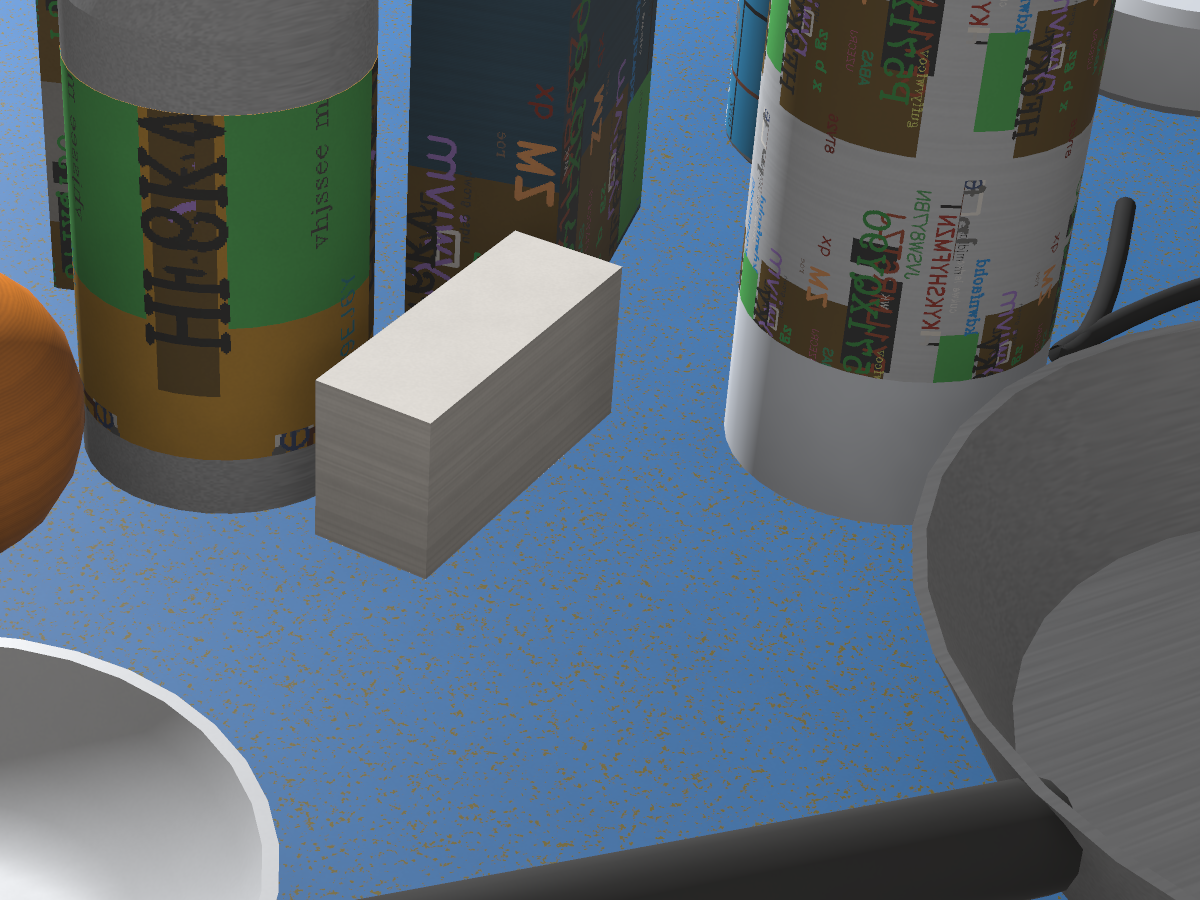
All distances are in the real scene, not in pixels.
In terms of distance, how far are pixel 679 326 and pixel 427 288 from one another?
71 mm

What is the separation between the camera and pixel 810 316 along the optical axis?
1.886ft

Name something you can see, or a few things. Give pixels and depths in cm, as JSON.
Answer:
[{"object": "block", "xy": [464, 402], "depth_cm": 55.5}]

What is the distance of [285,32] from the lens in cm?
52.2

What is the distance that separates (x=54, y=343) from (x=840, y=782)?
0.192 metres

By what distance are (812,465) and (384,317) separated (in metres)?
0.132

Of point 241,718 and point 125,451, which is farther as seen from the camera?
point 125,451

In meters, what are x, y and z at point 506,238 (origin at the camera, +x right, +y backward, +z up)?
(-0.023, -0.615, 0.052)

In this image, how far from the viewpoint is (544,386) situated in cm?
59.0

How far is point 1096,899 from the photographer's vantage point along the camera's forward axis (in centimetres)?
46.7

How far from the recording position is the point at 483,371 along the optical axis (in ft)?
1.847

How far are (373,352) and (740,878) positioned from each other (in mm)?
195

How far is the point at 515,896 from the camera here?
1.286 feet

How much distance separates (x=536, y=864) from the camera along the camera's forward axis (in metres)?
0.492

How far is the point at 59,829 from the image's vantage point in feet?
1.581

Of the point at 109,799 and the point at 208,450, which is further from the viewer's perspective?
the point at 208,450

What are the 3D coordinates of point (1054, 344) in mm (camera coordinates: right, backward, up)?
(120, -662, 28)

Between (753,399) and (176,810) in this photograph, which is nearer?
(176,810)
